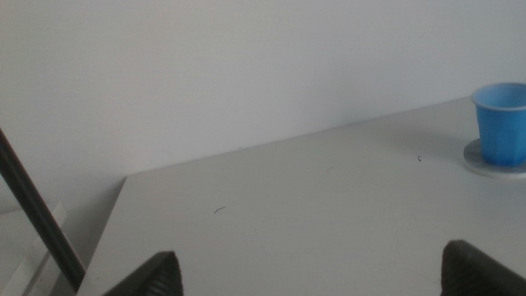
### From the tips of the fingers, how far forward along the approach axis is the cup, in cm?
37.5

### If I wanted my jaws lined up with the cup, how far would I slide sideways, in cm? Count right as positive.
+23.0

